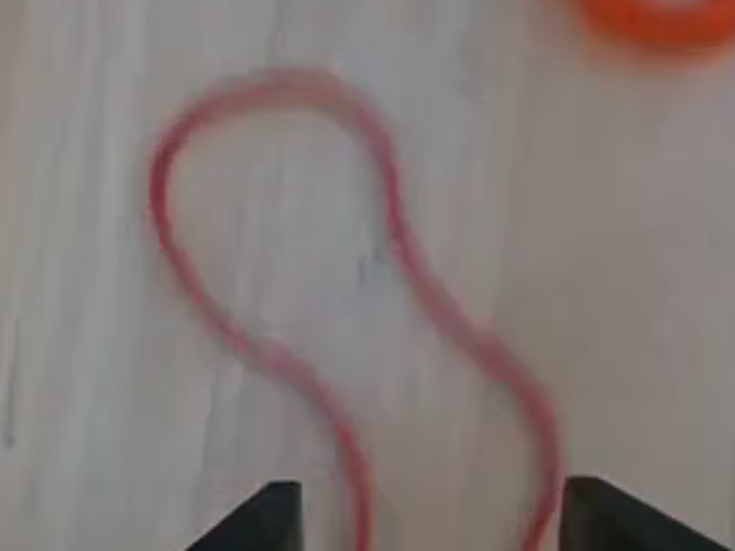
Q1. The spot at pixel [412, 39] — depth? Answer in a sentence.
A1. From the viewpoint of this photo, the spot at pixel [412, 39] is 0.171 m away.

Q2. Between the spot at pixel [591, 538] and the spot at pixel [374, 409], which is nearer the lens? Answer in a sentence.
A2. Looking at the spot at pixel [374, 409] and the spot at pixel [591, 538], the camera sits closer to the spot at pixel [591, 538].

Q3. What depth does the camera see the spot at pixel [357, 541] at? Tell me briefly.
A3. The depth of the spot at pixel [357, 541] is 0.152 m.

Q4. Tell me how far into the scene the spot at pixel [700, 412] sits, measured from the camera. Answer in a sentence.
A4. Relative to the camera, the spot at pixel [700, 412] sits at a depth of 0.160 m.

Q5. How much distance separates the camera from the spot at pixel [281, 450]? Answer in a sentence.
A5. Relative to the camera, the spot at pixel [281, 450] sits at a depth of 0.155 m.

Q6. the depth at the spot at pixel [89, 401]? Answer in a sentence.
A6. The photo places the spot at pixel [89, 401] at a depth of 0.155 m.

Q7. Can you estimate how far the spot at pixel [412, 39] is from the spot at pixel [357, 541]? Answer in a sentence.
A7. Measured point to point, the spot at pixel [357, 541] and the spot at pixel [412, 39] are 0.093 m apart.

